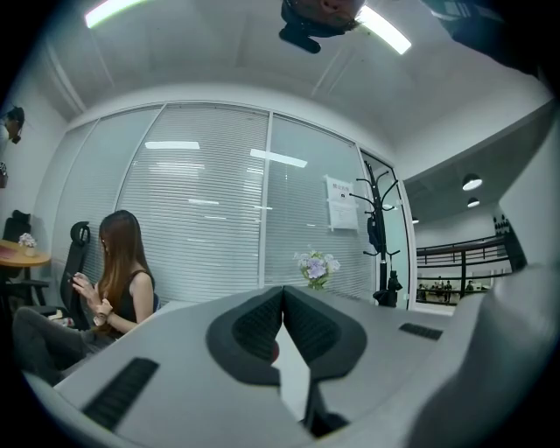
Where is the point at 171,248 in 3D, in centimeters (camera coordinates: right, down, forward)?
(-62.9, 14.7, 62.7)

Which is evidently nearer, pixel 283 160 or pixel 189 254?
pixel 189 254

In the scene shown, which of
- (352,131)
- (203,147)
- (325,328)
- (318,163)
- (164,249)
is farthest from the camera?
(352,131)

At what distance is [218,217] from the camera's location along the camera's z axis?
2.438ft

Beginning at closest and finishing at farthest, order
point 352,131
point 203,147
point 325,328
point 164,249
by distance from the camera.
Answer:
1. point 325,328
2. point 164,249
3. point 203,147
4. point 352,131

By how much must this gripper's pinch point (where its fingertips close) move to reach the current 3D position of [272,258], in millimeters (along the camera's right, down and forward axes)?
(-54, 164, 687)

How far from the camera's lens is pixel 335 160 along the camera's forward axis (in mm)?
1136

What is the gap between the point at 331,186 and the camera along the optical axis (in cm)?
103.7

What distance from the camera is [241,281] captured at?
28.19 inches

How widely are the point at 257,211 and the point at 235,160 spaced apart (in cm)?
39.9

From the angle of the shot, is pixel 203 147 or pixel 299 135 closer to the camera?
pixel 203 147

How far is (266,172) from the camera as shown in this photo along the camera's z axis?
885mm

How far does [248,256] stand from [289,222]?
1.115 ft

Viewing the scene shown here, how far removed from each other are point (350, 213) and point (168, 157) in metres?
1.474

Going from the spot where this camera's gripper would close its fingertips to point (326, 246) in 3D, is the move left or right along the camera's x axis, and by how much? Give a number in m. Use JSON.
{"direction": "right", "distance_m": 0.335}

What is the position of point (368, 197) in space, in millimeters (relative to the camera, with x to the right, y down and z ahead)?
(903, -267, 1180)

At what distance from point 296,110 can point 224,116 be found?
2.426 feet

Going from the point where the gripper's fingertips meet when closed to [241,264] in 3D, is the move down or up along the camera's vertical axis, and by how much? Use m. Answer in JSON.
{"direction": "down", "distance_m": 0.188}

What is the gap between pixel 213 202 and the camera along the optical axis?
750mm

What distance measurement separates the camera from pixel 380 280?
2.389 ft

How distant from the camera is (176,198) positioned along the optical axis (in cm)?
68.2

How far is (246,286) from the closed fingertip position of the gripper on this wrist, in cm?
71.5

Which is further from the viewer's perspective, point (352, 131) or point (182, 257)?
point (352, 131)

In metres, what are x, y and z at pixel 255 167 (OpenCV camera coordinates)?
(-0.175, -0.393, 0.872)

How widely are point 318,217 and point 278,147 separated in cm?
64.0

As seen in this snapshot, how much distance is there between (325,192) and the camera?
3.340 ft

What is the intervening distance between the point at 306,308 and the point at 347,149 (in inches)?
64.38
